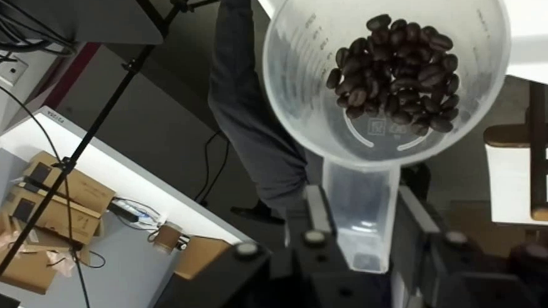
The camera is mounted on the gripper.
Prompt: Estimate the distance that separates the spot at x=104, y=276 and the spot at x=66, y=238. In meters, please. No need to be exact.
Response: 0.4

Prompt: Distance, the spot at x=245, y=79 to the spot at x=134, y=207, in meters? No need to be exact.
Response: 0.7

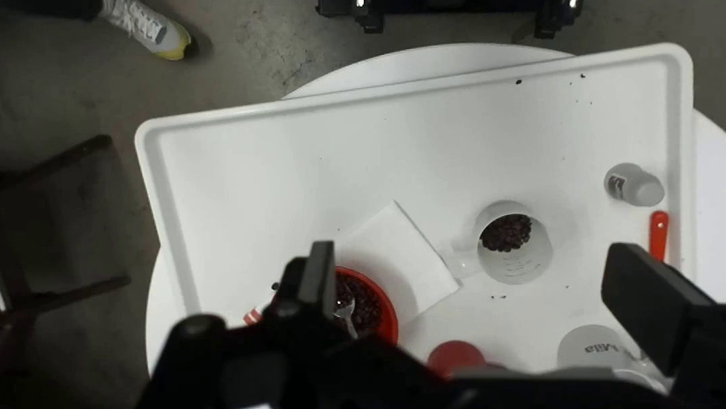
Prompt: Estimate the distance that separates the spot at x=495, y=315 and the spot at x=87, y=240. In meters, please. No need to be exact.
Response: 1.4

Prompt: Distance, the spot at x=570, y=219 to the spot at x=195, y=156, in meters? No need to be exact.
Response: 0.5

